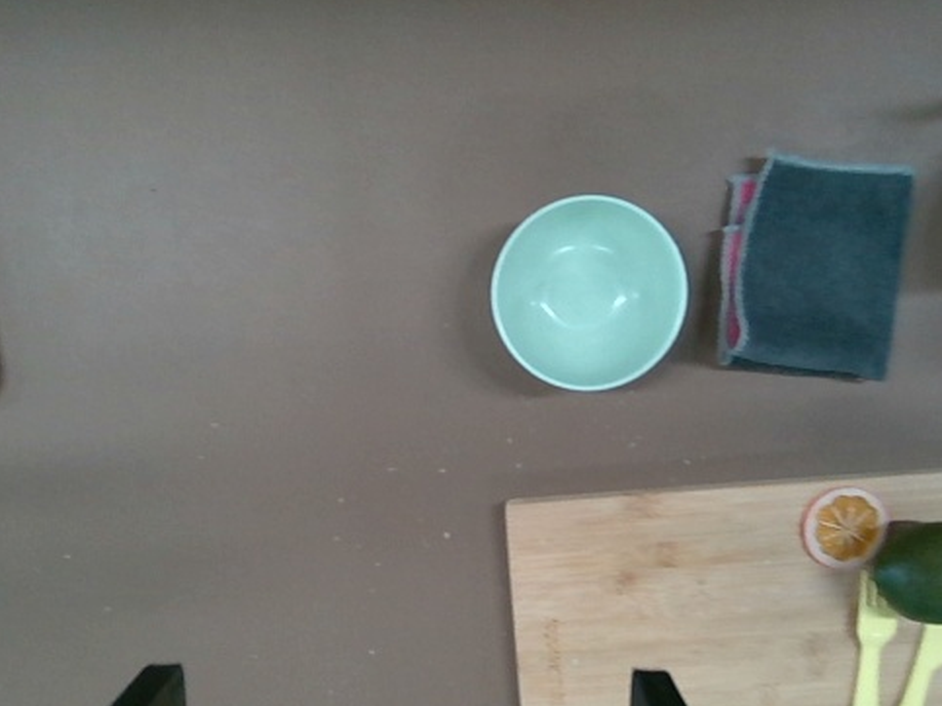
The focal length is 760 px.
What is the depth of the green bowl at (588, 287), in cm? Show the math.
Actual size ~ 12.0 cm
Edge pixels: (492, 292), (687, 292)
Apparent size = 687 - 492 = 195 px
Depth = focal length * actual size / apparent size = 760 * 12.0 / 195 = 46.8 cm
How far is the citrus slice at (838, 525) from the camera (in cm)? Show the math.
Actual size ~ 5.6 cm
Edge pixels: (803, 517), (883, 537)
Apparent size = sqrt((883 - 803)**2 + (537 - 517)**2) = 82 px
Depth = focal length * actual size / apparent size = 760 * 5.6 / 82 = 51.9 cm
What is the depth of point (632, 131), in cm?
49.9
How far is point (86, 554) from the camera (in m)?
0.567
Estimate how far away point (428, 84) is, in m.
0.501
